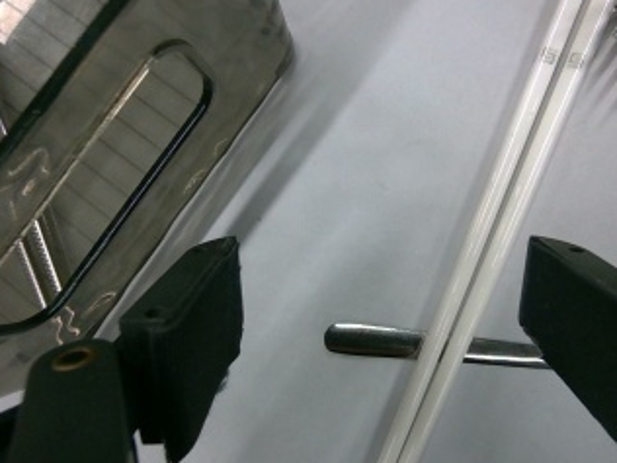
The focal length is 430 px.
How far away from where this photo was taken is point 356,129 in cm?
14.8

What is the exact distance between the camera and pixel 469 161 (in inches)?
5.53

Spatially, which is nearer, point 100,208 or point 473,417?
point 473,417

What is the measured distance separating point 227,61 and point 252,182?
46 mm

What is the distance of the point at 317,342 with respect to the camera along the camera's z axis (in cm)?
14.5

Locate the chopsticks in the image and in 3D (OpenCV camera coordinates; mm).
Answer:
(479, 241), at (58, 3, 138)

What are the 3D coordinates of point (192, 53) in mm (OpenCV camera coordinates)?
(-28, -43, 104)

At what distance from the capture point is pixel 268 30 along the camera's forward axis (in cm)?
12.7

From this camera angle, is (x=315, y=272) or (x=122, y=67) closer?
(x=122, y=67)

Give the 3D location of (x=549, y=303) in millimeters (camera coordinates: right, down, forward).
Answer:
(51, 15, 84)

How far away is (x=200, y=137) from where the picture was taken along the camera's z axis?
5.18 inches

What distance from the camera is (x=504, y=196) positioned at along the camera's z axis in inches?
5.41

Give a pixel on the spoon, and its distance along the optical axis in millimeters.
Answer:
(377, 342), 141 millimeters

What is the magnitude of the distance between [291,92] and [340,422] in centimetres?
11.6

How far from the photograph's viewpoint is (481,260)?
0.451 feet

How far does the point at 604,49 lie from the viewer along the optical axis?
0.440ft

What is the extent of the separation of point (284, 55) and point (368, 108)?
1.32 inches

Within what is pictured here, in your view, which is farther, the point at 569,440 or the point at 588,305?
the point at 569,440

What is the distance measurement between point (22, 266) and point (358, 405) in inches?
5.08
